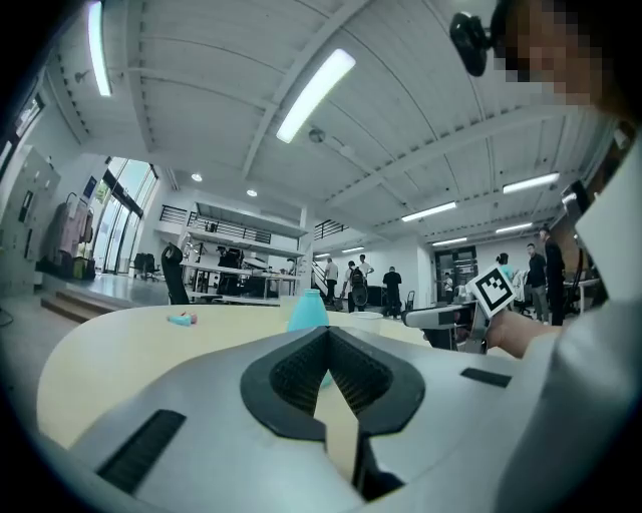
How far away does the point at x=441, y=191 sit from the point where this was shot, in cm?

258.3 cm.

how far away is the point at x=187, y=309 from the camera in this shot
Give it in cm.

45.8 cm.

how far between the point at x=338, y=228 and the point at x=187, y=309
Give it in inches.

201.7 in.

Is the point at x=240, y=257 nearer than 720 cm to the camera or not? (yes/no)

Yes.

